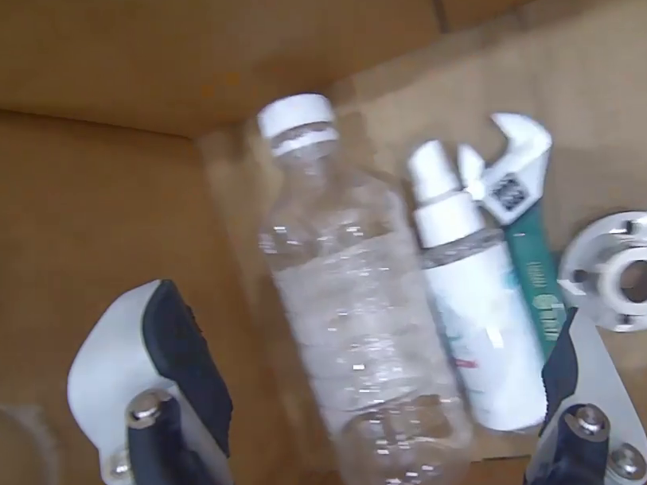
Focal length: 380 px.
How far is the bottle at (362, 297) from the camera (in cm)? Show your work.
Real size ≈ 6.3 cm
Opposite edges: (289, 323), (422, 276)
Size in pixels = √((422 - 289)² + (323 - 276)²) = 141 px
Depth = focal length × real size / size in pixels = 380 × 6.3 / 141 = 17.0 cm
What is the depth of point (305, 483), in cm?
24.8
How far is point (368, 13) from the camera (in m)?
0.135
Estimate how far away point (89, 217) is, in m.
0.148
